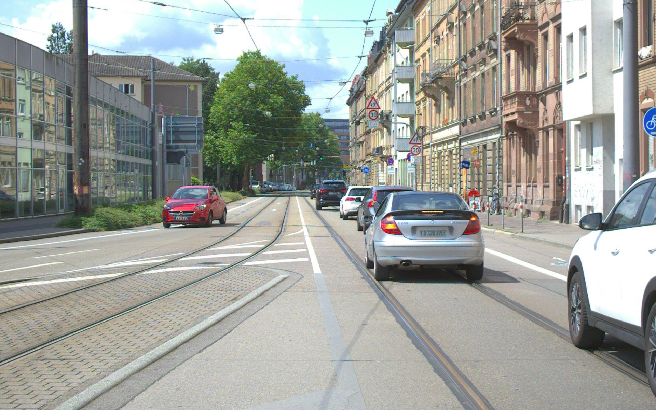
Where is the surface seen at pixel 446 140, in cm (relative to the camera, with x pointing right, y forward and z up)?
(788, 7642, 391)

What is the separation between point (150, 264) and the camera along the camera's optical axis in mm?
22133

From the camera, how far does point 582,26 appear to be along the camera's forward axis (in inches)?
1444

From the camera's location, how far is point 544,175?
152 feet

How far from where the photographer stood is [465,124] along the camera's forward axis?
68.2 m

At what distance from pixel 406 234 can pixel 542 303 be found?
3006 millimetres

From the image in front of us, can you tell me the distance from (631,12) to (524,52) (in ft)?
53.4

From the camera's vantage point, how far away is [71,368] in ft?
32.0

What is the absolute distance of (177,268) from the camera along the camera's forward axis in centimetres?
2087

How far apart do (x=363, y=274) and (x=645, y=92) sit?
42.8 feet

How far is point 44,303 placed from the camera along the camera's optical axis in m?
15.1

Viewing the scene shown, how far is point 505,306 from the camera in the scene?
14.7 meters

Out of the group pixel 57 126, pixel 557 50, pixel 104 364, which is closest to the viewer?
pixel 104 364

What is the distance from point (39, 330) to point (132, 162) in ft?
196

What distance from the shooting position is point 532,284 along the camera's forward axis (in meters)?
18.3

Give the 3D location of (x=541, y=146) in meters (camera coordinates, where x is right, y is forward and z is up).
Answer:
(8.69, 47.26, 2.20)

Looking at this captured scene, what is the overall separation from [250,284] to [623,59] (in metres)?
19.8

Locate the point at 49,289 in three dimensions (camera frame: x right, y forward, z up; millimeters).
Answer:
(-4051, 17129, -1290)

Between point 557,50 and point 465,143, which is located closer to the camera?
point 557,50

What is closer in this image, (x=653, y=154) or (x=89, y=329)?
(x=89, y=329)

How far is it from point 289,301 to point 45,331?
12.8 ft

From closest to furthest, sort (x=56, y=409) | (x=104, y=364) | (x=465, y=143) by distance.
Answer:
(x=56, y=409), (x=104, y=364), (x=465, y=143)

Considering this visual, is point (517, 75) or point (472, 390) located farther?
point (517, 75)
